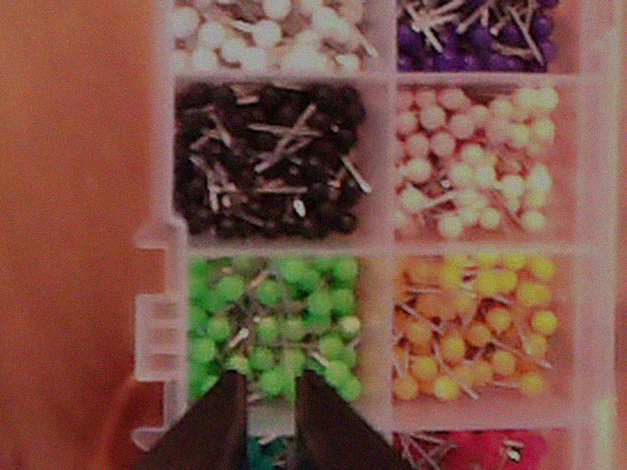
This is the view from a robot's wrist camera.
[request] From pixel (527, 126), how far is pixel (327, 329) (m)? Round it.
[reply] 0.04m
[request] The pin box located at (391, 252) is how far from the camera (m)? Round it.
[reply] 0.15m
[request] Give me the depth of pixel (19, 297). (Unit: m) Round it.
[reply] 0.16m
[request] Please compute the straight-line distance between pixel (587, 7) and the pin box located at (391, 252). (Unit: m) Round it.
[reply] 0.05m
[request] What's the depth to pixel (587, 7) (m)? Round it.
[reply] 0.16m
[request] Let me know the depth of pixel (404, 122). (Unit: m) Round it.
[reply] 0.16m
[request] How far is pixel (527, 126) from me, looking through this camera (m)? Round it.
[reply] 0.16m
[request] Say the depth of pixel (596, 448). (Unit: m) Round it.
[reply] 0.16m
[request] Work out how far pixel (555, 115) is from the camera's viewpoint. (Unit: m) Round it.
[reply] 0.16m
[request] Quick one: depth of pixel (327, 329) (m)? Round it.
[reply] 0.16m
